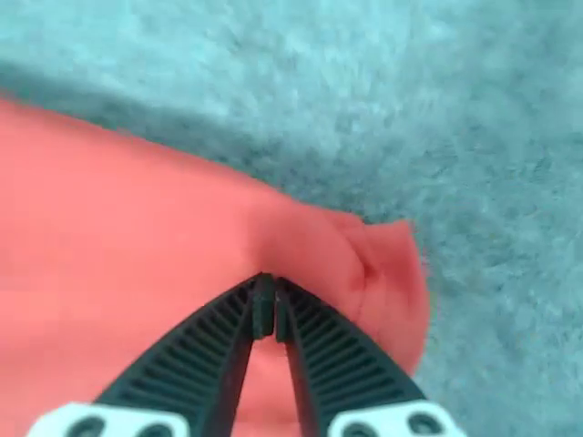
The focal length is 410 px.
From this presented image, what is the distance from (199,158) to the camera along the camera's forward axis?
12.9 cm

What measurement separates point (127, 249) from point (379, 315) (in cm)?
8.9

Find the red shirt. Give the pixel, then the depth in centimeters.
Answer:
(138, 228), 13.5 centimeters

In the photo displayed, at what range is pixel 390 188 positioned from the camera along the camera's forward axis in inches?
5.80

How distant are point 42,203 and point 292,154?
0.08 m

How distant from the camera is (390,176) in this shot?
0.480 feet

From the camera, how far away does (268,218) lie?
0.439ft

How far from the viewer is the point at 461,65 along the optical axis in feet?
0.46

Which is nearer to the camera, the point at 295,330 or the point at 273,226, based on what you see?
the point at 295,330

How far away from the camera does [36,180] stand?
5.02 inches

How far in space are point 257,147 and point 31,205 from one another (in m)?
0.07

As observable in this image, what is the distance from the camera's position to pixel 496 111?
0.468ft

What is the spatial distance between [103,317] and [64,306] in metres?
0.01

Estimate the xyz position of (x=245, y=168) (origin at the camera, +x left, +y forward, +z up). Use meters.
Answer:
(0.019, 0.144, 0.018)

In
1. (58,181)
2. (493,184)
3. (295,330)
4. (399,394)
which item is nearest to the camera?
(399,394)

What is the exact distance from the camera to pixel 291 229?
134 millimetres

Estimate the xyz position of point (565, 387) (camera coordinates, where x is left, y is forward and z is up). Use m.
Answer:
(-0.109, 0.169, -0.069)

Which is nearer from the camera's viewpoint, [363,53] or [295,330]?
[295,330]
